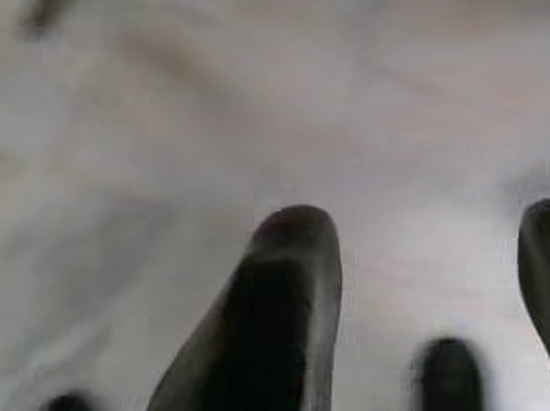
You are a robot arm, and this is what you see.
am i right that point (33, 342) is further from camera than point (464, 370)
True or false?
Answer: true
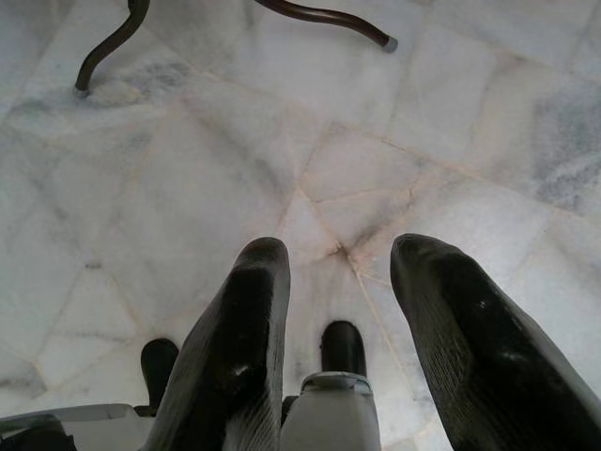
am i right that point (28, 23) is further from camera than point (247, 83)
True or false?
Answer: true
